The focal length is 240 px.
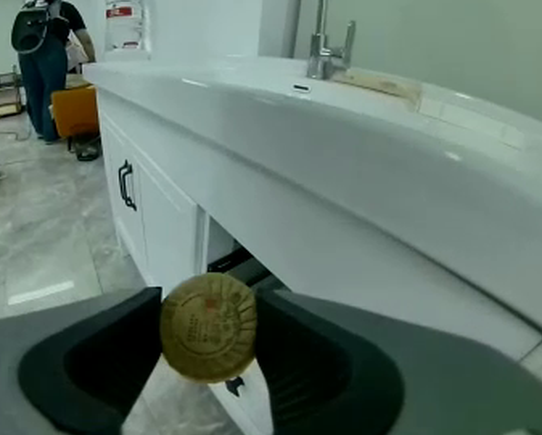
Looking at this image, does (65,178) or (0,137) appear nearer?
(65,178)

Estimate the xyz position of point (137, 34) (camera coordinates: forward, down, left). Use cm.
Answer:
(109.1, -113.4, 78.8)

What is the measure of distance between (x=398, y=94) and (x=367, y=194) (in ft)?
1.504

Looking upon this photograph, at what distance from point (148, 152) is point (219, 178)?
201mm

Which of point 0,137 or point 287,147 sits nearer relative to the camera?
point 287,147

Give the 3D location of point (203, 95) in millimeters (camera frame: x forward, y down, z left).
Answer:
(172, -96, 51)

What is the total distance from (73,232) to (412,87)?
1367mm

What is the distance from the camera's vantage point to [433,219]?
103 mm

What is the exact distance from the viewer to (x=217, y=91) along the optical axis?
0.525 feet

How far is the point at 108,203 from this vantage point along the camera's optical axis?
115.7 cm

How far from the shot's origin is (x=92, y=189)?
121.9 cm

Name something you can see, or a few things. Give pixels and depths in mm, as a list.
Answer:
- person [44, 65]: 1158 mm
- round golden-brown disc [208, 323]: 96 mm

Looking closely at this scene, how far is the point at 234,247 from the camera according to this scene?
37.2 centimetres

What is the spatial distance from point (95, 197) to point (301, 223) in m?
1.434

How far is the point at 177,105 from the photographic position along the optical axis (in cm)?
20.1

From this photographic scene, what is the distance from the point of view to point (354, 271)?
150 mm

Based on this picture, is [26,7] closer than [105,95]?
No

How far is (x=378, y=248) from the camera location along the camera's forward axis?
13.4cm
